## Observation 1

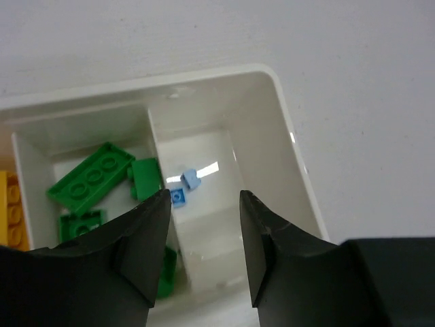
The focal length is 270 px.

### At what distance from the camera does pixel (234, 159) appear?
10.3 in

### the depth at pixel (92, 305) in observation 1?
2.4 in

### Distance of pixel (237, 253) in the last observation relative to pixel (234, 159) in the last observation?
3.5 in

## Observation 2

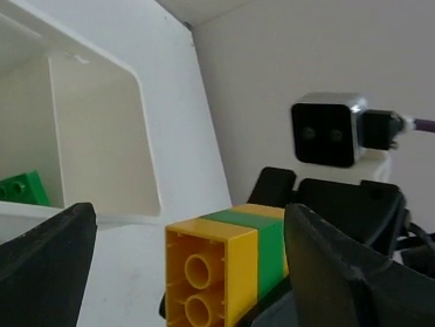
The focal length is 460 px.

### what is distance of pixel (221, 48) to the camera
35.6 in

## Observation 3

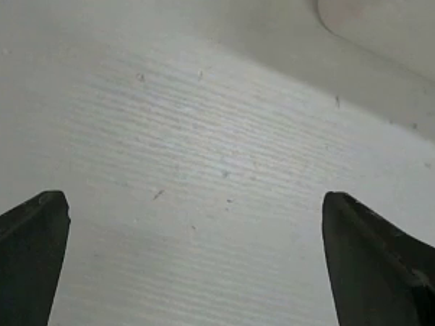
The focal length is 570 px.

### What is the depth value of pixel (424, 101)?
10.5 in

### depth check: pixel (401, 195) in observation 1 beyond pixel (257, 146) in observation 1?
yes

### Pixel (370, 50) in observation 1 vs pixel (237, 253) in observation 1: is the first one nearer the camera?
no

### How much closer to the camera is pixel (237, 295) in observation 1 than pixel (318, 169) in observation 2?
5.4 in

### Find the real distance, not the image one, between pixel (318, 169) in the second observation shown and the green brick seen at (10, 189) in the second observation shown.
7.8 in

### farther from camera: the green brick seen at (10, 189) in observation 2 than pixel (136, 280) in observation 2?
no

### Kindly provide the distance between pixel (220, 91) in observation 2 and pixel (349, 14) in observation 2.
10.8 in

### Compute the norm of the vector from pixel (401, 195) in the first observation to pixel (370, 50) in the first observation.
7.2 in

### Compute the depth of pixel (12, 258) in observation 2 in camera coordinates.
3.8 in

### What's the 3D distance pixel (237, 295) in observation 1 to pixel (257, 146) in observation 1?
4.5 in

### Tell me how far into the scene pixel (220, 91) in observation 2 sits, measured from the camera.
35.2 in

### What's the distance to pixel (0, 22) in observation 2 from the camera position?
11.6 in

